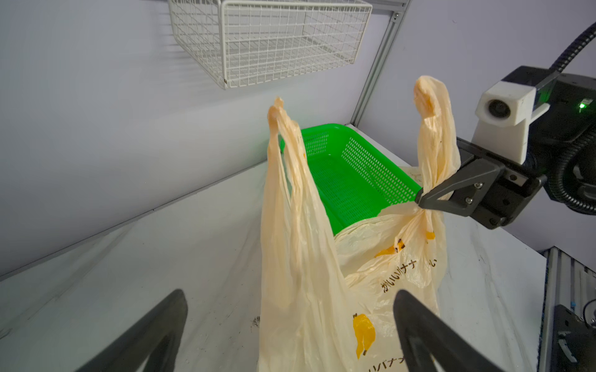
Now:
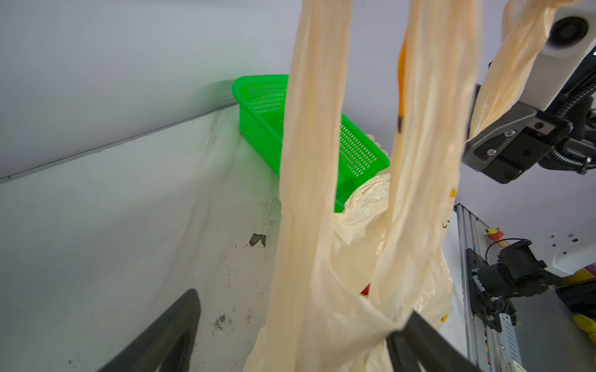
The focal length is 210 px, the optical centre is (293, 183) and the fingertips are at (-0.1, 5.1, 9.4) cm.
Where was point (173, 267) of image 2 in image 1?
[230, 275]
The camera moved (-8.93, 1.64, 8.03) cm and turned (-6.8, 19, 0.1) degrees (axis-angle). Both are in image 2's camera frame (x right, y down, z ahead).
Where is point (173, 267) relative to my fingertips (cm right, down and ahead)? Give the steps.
In image 1: (230, 275)
Lens distortion: small
Without the rotation = (230, 275) rotated by (6.8, -19, -0.1) degrees = (148, 260)
Disparity in x = 148 - 173 = -25 px
Pixels from centre = 148 - 293 = -145 px
Depth = (focal length × move right - pixels from centre × move ahead) / disparity = (210 × (-8.93) - (-145) × 8.03) / (-25) = (-1875.3 - (-1164.35)) / (-25) = -710.95 / (-25) = 28.4 cm
Right of the camera ≈ -16.3 cm
Down from the camera ≈ 10.7 cm
From the fingertips = (right, down, depth) - fingertips = (-16.3, 10.7, 28.4) - (-0.1, 5.1, 9.4) = (-16.2, 5.6, 19.0) cm
Between the fingers? no
